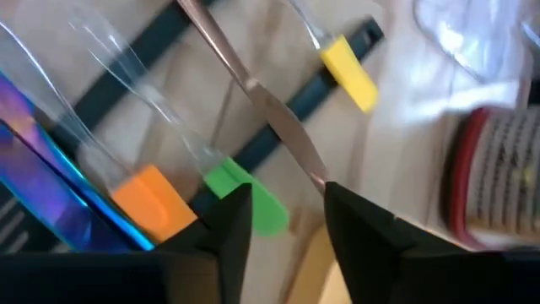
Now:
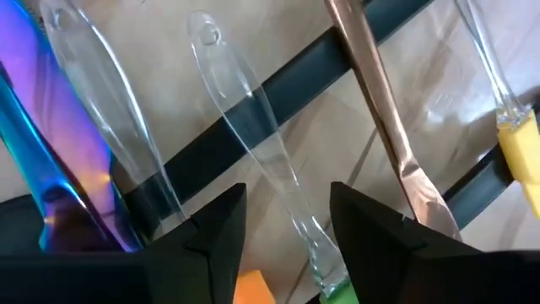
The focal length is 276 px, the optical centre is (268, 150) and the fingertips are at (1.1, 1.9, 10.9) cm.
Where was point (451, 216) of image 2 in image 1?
[291, 111]
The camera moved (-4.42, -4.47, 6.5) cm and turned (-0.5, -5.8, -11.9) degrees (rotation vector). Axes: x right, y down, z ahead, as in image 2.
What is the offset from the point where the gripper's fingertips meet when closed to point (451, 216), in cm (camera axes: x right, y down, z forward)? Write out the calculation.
In image 1: (291, 111)
Lens distortion: small
With the camera's turn undone = (291, 111) rotated by (0.5, 5.8, 11.9) degrees = (327, 117)
Parallax in x = 327 - 451 = -124 px
Pixels from centre = 327 - 268 = 59 px
Depth = (focal length × move right - pixels from centre × move ahead) / parallax = (276 × (-4.42) - 59 × 6.5) / (-124) = (-1219.92 - 383.5) / (-124) = -1603.42 / (-124) = 12.9 cm
Right of the camera ≈ 8.7 cm
Down from the camera ≈ 3.2 cm
Offset = (right, down, depth) - fingertips = (8.7, 3.2, 12.9) - (1.1, 1.9, 10.9) = (7.6, 1.3, 2.0) cm
Between the fingers? no
